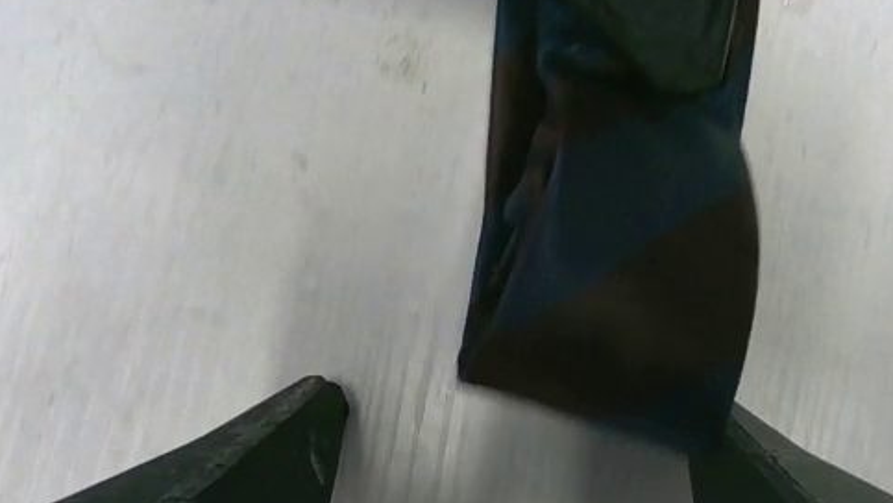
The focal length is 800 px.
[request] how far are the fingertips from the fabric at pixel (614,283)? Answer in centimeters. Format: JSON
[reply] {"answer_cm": 4.4}
